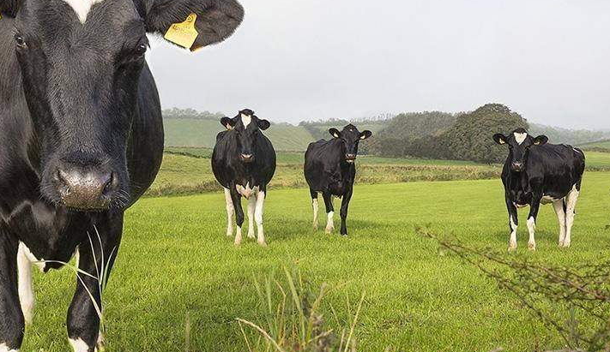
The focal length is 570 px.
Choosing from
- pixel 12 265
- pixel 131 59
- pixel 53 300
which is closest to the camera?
pixel 131 59

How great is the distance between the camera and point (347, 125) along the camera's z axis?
55.8 ft

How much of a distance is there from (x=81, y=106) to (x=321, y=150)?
15.6 m

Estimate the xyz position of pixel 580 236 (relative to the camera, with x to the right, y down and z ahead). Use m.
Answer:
(8.66, 1.91, 18.04)

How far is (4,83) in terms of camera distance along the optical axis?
3784 millimetres

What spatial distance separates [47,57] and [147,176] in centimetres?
261

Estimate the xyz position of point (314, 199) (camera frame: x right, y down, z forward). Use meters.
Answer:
(0.30, 0.74, 18.25)

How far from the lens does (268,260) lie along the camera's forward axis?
1062 cm

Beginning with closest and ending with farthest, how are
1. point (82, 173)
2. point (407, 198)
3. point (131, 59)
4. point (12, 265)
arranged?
point (82, 173)
point (131, 59)
point (12, 265)
point (407, 198)

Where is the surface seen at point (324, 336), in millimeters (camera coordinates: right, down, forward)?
(61, 491, 1762)

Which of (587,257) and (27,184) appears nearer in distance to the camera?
(27,184)

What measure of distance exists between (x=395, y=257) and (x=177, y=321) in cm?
659

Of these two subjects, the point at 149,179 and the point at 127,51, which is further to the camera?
the point at 149,179

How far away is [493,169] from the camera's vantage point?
60.0 metres

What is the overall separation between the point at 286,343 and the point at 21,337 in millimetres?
1647

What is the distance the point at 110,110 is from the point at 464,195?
113ft

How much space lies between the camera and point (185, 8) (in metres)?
3.70

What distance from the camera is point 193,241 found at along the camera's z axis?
13.3 meters

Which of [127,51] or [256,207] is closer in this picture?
[127,51]

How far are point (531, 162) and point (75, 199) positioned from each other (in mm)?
14136

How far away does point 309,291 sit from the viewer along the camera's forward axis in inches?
91.6

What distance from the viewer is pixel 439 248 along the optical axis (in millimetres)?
2559

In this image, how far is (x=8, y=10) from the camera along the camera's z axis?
3359 mm
